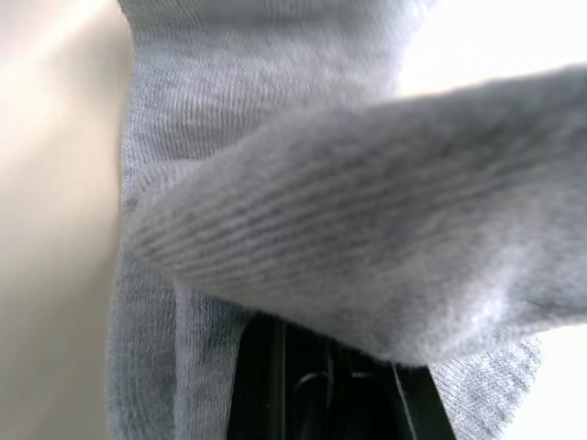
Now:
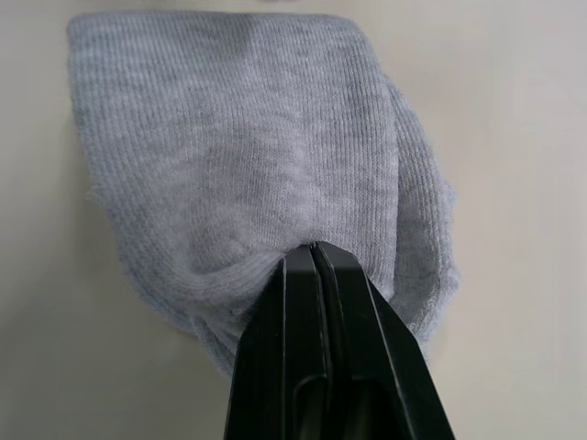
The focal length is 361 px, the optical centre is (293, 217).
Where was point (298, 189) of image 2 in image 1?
hidden
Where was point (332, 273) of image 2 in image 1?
on the gripper
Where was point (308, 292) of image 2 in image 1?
on the gripper
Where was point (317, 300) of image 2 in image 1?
on the gripper
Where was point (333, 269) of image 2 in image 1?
on the gripper
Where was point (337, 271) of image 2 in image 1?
on the gripper
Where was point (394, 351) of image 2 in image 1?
on the gripper
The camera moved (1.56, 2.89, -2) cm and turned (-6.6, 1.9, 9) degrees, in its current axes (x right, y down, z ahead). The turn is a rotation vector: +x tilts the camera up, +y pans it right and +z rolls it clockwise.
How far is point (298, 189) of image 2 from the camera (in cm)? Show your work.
In image 1: hidden, so can't triangulate
Estimated depth ~ 9.6 cm
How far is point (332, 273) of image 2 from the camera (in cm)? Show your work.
In image 1: it moves with the camera, so can't triangulate
Estimated depth ~ 7.1 cm
